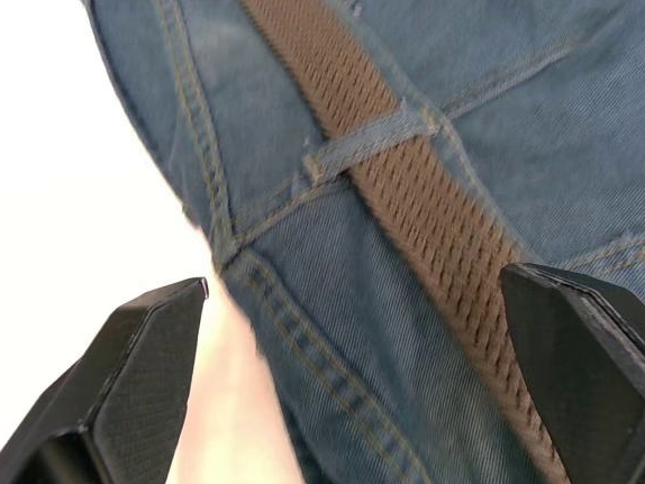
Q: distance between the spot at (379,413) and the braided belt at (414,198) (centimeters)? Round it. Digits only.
7
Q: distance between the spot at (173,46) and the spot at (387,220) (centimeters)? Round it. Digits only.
13
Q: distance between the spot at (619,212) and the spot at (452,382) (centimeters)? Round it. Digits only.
8
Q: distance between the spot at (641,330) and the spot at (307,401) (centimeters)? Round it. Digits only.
9
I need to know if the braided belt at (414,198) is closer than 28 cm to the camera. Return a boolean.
True
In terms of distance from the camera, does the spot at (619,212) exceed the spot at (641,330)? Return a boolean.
True
